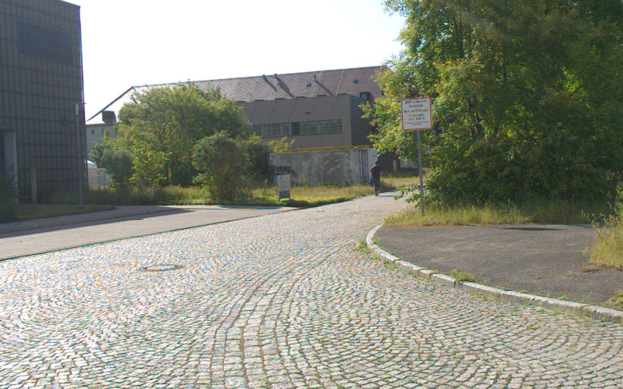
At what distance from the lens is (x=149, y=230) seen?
21.4 meters

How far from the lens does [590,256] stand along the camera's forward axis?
1030 cm

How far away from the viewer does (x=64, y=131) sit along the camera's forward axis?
132 ft

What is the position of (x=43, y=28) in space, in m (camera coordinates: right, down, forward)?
(-13.58, -8.06, 38.81)

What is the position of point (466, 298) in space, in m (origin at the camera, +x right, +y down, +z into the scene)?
(1.75, 1.12, 8.31)

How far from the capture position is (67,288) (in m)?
10.9

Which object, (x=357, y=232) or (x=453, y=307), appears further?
(x=357, y=232)

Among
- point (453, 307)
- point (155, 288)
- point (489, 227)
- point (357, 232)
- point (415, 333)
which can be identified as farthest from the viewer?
point (357, 232)

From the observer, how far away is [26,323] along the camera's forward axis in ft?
27.9

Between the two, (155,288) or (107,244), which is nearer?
(155,288)

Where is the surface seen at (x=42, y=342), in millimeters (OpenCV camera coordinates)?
(-2616, 1372, 7538)

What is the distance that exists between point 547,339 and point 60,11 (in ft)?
126

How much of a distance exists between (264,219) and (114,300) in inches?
570

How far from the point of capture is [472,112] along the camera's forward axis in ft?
70.6

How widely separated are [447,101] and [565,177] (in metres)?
3.48

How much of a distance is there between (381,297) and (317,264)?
3.69m

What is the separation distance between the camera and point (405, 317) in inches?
300

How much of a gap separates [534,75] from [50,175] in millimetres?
27573

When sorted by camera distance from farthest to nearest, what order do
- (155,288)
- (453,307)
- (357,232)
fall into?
(357,232) → (155,288) → (453,307)

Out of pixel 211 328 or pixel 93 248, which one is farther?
pixel 93 248

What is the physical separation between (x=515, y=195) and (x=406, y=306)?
11215 mm

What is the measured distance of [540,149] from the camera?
58.3 feet

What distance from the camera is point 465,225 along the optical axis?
665 inches
